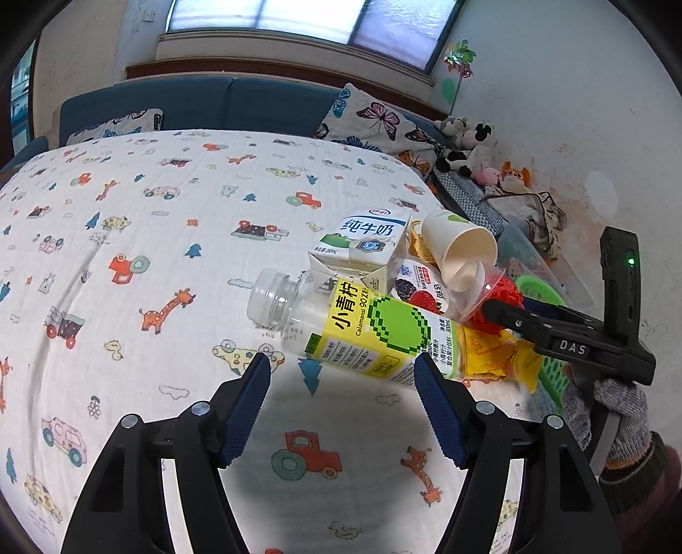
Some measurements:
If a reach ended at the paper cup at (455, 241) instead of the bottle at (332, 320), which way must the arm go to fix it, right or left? left
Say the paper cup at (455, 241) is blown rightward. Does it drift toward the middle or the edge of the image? the edge
